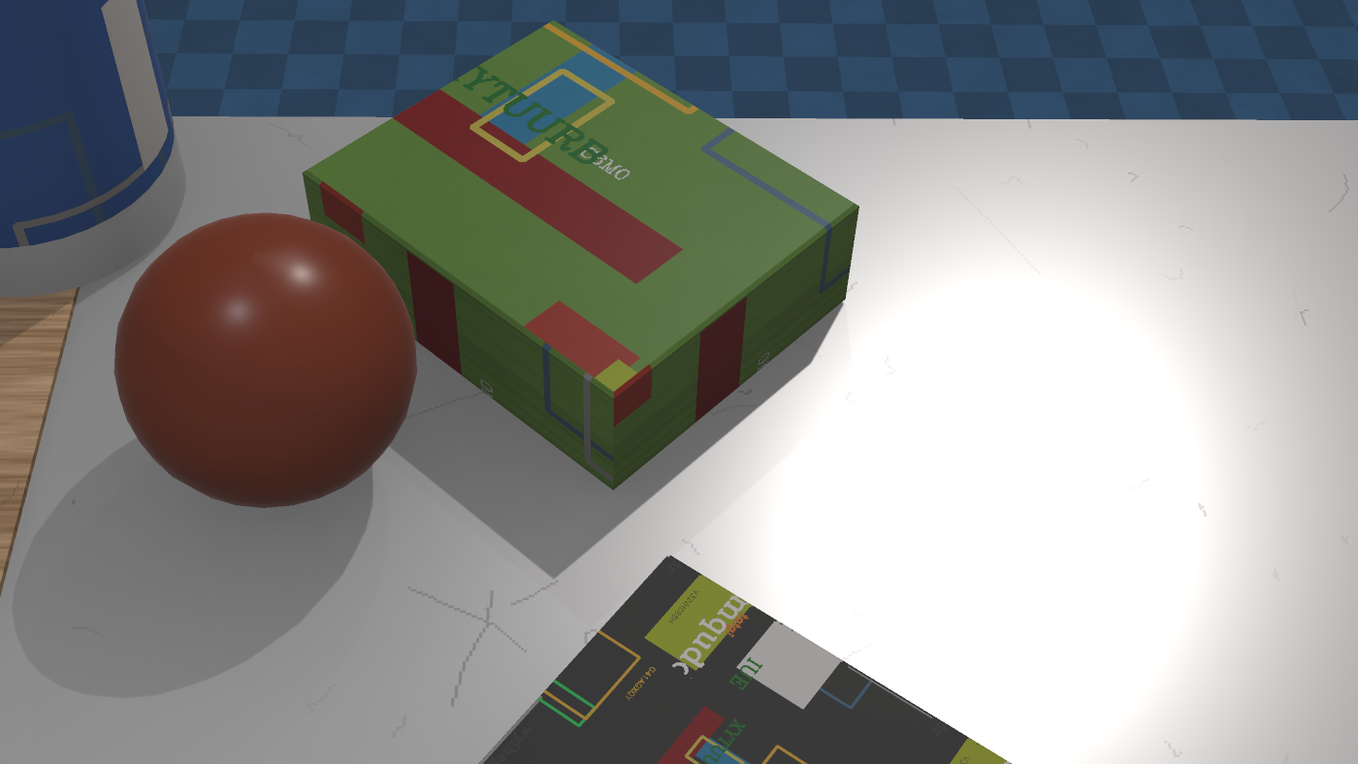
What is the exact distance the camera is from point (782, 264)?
35.2cm

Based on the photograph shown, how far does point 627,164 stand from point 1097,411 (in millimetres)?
114

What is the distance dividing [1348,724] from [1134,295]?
11.3 centimetres

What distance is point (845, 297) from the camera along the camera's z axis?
0.385m

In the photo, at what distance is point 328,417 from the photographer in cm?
31.0

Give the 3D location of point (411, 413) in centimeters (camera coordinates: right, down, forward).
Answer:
(-5.6, 0.7, 36.1)

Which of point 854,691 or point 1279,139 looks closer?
point 854,691

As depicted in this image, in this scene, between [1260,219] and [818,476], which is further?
[1260,219]

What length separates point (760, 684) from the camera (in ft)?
1.011

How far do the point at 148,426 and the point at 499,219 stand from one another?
8.5 centimetres

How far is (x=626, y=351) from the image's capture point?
33.4 cm

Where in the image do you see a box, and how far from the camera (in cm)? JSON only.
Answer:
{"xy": [589, 244], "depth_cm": 35.3}

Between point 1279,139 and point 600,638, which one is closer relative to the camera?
point 600,638

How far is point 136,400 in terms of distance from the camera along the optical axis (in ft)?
1.025

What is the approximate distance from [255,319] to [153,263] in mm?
31

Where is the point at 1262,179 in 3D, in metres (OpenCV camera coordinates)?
(0.143, -0.049, 0.419)

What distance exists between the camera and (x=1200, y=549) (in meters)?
0.344

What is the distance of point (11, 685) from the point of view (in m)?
0.314
